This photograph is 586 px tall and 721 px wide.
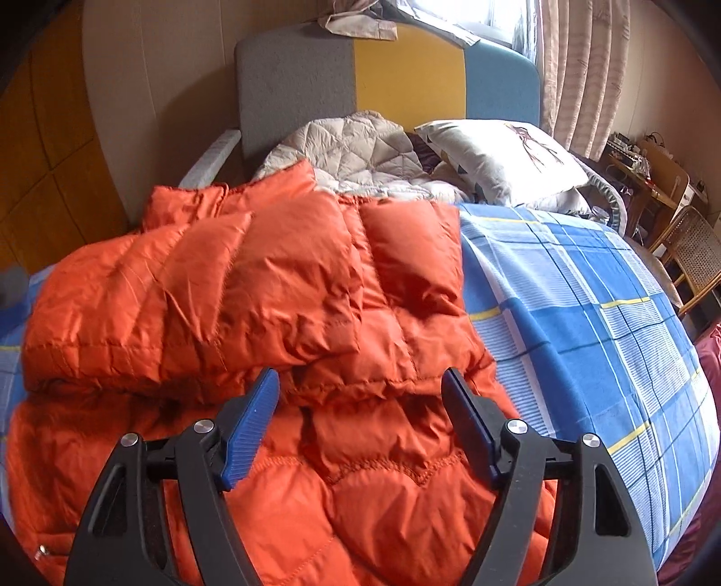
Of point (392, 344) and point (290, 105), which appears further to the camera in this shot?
point (290, 105)

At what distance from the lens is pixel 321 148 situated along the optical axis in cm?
60.3

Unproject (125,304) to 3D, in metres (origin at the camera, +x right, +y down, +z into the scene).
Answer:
(-0.150, 0.001, 0.129)

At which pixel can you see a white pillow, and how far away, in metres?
[500, 157], 0.512 metres

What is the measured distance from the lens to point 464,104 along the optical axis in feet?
2.364

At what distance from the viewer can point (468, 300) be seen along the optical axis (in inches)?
9.46

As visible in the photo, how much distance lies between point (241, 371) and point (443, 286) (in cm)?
13.9

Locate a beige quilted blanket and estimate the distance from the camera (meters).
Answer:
(356, 148), 0.629 meters

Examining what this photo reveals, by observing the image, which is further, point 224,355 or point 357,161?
point 357,161

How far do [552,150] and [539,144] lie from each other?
53 millimetres

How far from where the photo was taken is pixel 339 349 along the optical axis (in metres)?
0.139

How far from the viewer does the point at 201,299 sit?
5.40 inches

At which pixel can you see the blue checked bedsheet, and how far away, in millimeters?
(585, 307), 236 millimeters

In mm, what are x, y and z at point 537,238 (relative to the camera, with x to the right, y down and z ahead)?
(236, -86, 310)

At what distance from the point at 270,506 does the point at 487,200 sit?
2.019 ft

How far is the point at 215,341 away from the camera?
129mm

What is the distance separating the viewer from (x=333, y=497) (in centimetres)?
11.8

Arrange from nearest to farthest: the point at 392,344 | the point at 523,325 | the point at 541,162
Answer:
1. the point at 392,344
2. the point at 523,325
3. the point at 541,162

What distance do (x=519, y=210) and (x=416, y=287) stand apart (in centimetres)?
29.1
